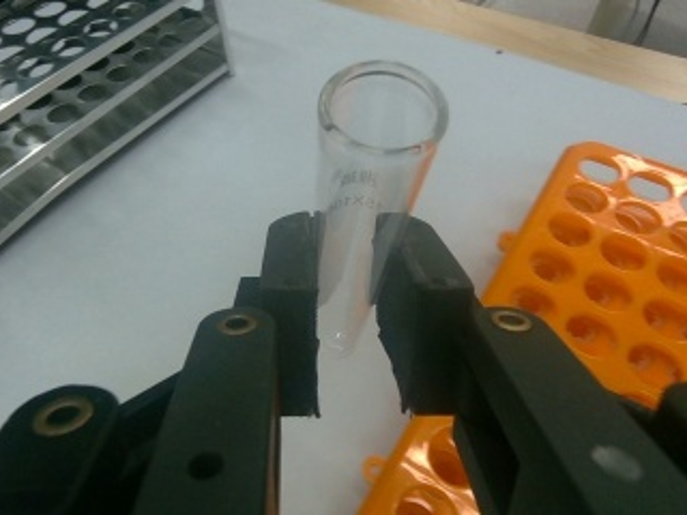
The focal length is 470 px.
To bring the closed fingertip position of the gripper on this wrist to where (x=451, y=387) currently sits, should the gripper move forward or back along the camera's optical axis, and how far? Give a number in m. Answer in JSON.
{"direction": "back", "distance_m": 0.030}

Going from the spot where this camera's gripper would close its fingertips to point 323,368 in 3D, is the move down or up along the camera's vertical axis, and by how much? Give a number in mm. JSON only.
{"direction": "down", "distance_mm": 46}

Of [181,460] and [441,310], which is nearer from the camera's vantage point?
[181,460]

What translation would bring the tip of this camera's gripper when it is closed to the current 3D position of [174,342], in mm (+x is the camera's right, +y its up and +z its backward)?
(-85, -36, -115)

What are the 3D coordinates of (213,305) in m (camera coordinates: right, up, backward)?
(-0.068, -0.025, -0.240)

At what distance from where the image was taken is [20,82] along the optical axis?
234 mm

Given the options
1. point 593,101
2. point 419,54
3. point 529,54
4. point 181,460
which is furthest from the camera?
point 529,54

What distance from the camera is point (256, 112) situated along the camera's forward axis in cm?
33.4

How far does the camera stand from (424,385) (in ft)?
0.271

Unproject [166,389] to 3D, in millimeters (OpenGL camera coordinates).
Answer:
(-26, -19, -67)

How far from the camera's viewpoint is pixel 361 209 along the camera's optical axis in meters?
0.073

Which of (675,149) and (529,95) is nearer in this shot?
(675,149)

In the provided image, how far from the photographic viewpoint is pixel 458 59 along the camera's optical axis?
37.0 cm

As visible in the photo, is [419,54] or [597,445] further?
[419,54]

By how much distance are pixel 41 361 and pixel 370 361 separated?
0.530 ft

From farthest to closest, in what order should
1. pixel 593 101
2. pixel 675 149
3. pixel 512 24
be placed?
pixel 512 24, pixel 593 101, pixel 675 149

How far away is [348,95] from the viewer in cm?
7.3

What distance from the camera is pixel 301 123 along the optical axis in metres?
0.326

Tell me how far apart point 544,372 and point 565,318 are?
131mm

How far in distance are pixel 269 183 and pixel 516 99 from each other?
0.187 metres

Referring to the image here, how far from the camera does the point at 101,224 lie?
272 mm

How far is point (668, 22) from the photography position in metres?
1.603

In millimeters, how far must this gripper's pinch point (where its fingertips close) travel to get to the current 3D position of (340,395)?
116

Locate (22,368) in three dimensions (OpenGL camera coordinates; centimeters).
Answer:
(-15.8, -5.4, -21.8)

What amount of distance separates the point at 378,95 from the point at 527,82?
32.2 cm

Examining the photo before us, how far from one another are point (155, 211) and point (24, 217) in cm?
7.4

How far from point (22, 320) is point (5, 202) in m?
0.071
